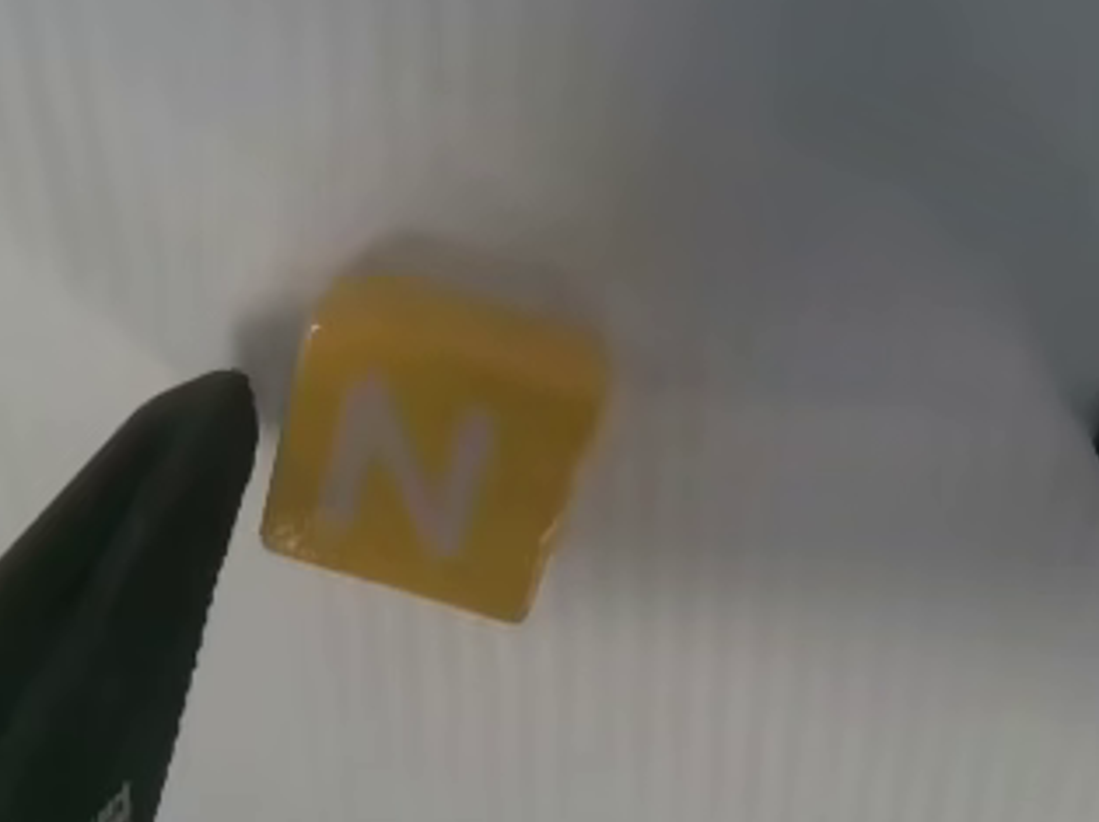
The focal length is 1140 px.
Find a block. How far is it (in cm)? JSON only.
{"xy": [446, 397], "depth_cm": 10.8}
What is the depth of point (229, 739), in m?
0.149
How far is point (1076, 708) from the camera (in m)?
0.138
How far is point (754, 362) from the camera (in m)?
0.121
